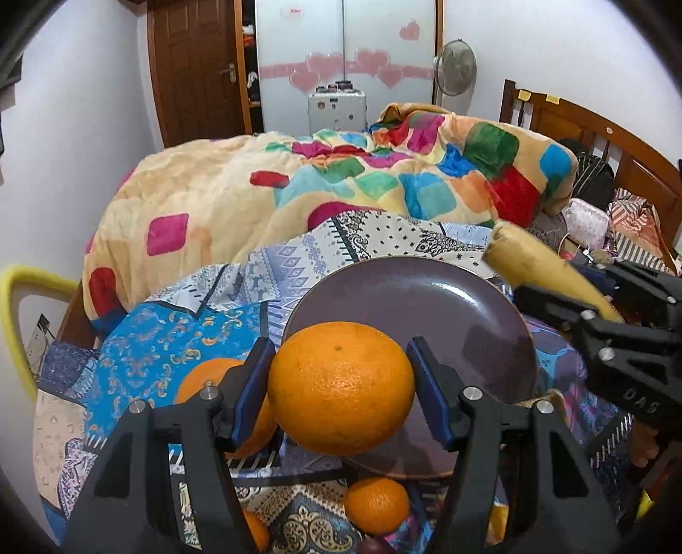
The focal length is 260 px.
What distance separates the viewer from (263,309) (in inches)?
9.03

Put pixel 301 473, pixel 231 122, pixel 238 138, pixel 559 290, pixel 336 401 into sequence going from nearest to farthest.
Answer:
pixel 336 401 → pixel 559 290 → pixel 301 473 → pixel 238 138 → pixel 231 122

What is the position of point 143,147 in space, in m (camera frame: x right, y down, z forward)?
(-1.753, -1.127, 1.607)

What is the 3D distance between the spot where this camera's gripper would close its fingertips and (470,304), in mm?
142

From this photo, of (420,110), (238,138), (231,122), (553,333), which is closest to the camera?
(553,333)

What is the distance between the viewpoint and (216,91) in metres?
1.73

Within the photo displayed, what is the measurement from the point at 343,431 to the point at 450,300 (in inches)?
6.88

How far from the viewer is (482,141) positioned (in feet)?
1.77

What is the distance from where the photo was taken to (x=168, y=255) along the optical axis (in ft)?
1.23

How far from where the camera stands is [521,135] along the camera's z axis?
0.46 meters

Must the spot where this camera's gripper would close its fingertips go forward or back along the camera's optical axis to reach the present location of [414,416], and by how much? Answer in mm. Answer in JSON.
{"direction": "forward", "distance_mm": 19}

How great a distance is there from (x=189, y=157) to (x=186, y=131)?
6.578 feet

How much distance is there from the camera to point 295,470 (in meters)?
0.13

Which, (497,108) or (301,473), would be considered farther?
(497,108)

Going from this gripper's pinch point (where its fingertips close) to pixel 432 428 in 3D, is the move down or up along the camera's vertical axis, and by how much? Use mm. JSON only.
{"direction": "down", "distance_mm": 18}

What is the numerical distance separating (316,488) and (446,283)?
7.88 inches

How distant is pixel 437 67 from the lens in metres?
1.13

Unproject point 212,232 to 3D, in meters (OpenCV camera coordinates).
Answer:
(-0.214, -0.069, 0.393)

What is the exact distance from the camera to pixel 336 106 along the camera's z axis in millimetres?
1345

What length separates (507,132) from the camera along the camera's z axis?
1.595ft

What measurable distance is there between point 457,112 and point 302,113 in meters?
1.16

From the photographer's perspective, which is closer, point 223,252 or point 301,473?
point 301,473

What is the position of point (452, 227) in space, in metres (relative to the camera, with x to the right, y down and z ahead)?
(0.203, -0.086, 0.446)

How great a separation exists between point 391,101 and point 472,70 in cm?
70.8

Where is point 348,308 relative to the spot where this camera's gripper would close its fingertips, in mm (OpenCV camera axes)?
(5, -7, 90)

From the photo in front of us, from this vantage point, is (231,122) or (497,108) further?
(231,122)

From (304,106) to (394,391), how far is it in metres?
1.99
